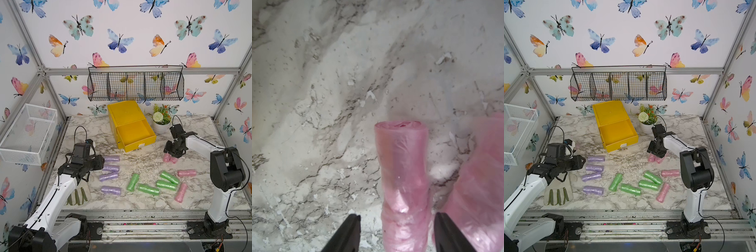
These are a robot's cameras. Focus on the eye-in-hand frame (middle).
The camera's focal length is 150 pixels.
Prompt: Lateral shift needed to align the end effector with the pink roll at [403, 185]?
Response: 0.006 m to the right.

Prompt: Ignoring left-right and up-down, how far ahead of the fingers along the gripper's axis is the pink roll at [403, 185]?
[A] 0.031 m
[B] 0.019 m
Response: B

Prompt: I want to point straight at the pink roll at [403, 185]. In my camera view, up or down?
[A] down
[B] up
Response: B

